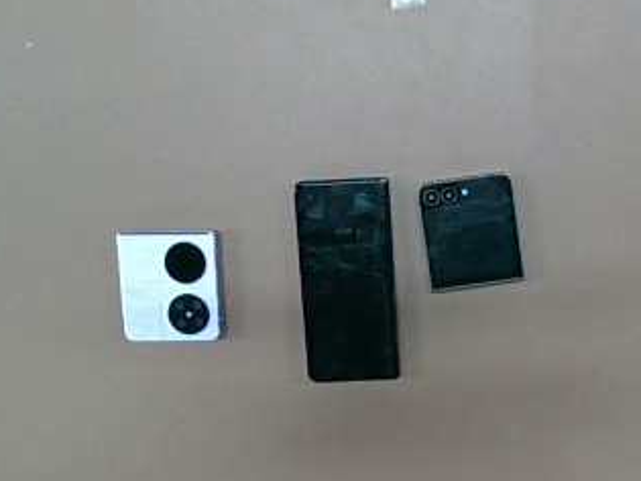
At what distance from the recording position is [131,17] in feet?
1.992

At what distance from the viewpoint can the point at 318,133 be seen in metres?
0.603

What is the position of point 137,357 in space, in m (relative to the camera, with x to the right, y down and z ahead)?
(-0.143, 0.093, 0.649)

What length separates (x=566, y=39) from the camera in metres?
0.566

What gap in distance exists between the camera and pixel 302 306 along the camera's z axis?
625 millimetres

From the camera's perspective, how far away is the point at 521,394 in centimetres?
61.1

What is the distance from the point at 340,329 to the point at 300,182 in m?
0.116

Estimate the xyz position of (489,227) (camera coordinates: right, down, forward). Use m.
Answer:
(0.129, -0.010, 0.594)

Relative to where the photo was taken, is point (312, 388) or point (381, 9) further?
point (312, 388)

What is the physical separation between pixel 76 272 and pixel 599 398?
423mm

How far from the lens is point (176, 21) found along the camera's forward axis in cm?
60.3

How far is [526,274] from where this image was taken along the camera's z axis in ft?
1.957

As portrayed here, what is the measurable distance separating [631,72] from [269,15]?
0.270 meters

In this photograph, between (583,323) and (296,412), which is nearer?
(583,323)

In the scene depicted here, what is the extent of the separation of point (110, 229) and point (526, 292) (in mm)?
324

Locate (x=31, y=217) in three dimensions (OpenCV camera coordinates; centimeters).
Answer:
(-21.9, -1.7, 64.2)

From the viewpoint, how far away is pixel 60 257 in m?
0.644

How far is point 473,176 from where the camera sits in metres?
0.591

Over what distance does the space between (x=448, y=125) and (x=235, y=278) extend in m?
0.203

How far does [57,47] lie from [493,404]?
42.7 cm

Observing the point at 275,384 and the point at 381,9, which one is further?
the point at 275,384
